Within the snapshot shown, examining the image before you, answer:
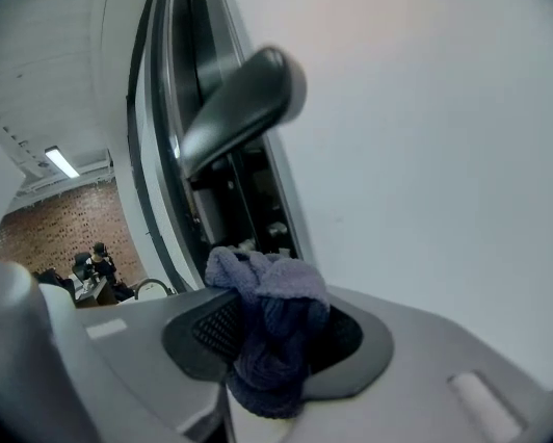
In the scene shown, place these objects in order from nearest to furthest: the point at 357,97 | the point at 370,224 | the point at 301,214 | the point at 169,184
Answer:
the point at 357,97 → the point at 370,224 → the point at 301,214 → the point at 169,184

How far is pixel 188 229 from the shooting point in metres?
0.175

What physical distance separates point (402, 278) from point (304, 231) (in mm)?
87

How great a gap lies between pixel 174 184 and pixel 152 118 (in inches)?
3.91

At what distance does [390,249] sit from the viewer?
94mm

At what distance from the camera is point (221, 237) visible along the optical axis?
170mm

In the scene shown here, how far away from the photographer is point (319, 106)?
9.0 centimetres

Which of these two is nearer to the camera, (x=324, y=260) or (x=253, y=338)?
(x=253, y=338)

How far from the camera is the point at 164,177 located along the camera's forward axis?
0.160 metres

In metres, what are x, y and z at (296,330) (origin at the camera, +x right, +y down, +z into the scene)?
(0.012, 0.067, 0.086)

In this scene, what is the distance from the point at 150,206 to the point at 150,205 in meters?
0.010

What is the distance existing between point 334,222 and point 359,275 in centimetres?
4.9

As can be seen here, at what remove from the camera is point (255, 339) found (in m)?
0.089

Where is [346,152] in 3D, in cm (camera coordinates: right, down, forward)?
(4.6, -4.5, 9.2)

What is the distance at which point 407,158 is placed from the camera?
0.226 feet

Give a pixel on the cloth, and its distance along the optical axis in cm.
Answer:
[258, 281], 9.1 cm

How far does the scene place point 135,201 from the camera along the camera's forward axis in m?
1.786

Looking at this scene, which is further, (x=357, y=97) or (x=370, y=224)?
(x=370, y=224)
